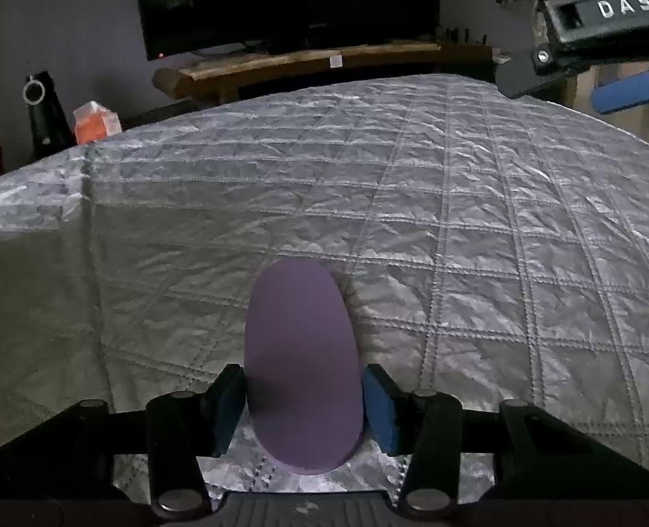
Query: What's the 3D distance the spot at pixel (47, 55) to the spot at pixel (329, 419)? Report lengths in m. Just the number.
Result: 1.465
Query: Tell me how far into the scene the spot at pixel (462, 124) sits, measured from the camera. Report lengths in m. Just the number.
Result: 0.471
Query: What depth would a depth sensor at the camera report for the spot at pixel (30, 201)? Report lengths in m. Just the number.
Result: 0.379
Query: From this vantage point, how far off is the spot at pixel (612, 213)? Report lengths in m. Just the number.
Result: 0.287
